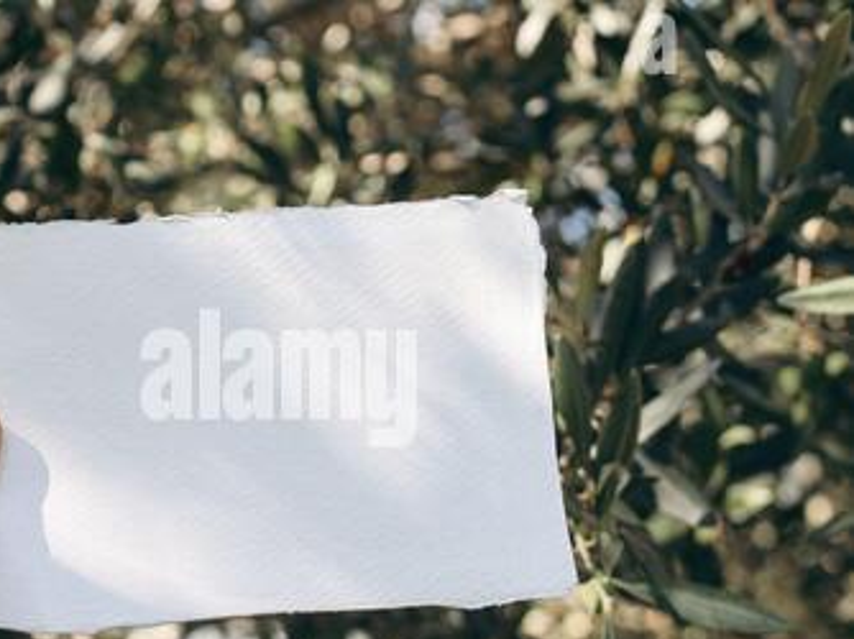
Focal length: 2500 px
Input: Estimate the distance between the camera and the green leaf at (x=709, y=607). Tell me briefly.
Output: Depth: 0.916 m.
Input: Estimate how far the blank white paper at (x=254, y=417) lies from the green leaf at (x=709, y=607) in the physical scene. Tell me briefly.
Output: About 0.219 m.
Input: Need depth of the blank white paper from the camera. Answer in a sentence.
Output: I'd estimate 0.791 m.
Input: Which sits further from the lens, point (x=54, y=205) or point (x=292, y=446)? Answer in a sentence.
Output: Point (x=54, y=205) sits farther back.
